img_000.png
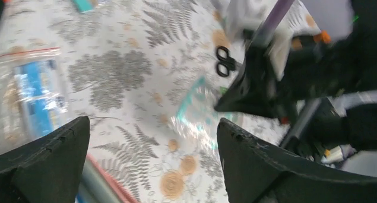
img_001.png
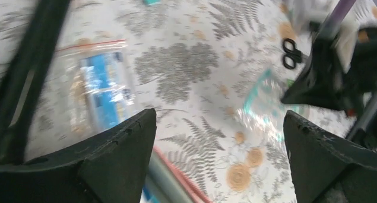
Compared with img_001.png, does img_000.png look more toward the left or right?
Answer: right
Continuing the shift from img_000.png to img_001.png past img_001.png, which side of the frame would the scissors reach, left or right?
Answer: right
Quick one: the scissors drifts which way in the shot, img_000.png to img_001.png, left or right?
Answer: right
